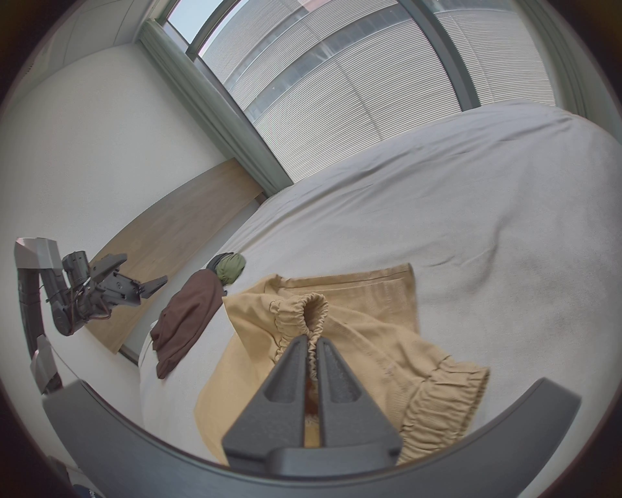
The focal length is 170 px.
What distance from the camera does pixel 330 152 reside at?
3.652 ft

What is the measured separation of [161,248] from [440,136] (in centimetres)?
135.6

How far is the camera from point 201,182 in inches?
39.12

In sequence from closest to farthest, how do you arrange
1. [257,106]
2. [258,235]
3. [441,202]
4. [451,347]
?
[451,347], [441,202], [258,235], [257,106]

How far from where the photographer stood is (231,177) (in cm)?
118.7

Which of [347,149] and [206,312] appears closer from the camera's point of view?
[206,312]

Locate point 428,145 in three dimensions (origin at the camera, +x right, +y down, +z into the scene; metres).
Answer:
(0.364, -0.320, 0.403)

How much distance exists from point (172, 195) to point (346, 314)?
118.8 cm

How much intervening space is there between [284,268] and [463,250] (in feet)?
0.959

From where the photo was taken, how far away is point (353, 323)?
5.56 inches

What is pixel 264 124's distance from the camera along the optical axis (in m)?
1.107

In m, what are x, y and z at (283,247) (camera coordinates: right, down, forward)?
(-0.066, -0.003, 0.415)

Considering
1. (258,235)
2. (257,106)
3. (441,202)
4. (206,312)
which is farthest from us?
(257,106)

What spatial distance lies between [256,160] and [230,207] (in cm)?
42.2

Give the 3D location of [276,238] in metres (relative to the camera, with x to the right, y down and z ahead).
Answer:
(-0.103, -0.032, 0.501)

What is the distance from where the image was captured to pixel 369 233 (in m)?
0.261

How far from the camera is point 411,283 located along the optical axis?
0.149 metres

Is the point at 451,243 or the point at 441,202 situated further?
the point at 441,202

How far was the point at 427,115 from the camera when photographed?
0.724m

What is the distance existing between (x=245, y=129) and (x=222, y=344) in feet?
4.462

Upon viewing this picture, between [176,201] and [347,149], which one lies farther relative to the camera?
[347,149]

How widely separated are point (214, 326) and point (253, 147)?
124.4cm

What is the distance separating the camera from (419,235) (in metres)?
0.194
